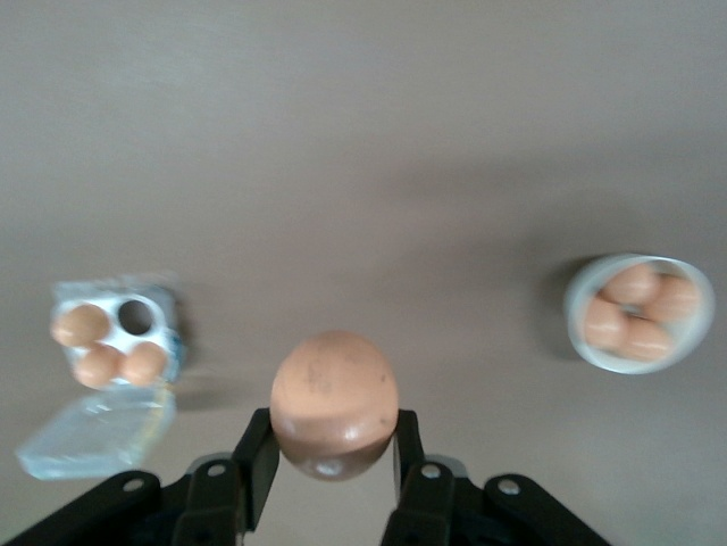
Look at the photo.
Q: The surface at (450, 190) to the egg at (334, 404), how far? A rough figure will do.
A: It's about 31 centimeters.
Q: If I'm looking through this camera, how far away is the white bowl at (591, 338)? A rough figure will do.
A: 40 centimeters from the camera.
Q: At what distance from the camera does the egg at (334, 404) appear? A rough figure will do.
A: I'd estimate 14 centimeters.
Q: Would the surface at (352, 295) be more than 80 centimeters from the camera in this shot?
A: nope
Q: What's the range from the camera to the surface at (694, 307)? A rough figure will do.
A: Looks like 40 centimeters.
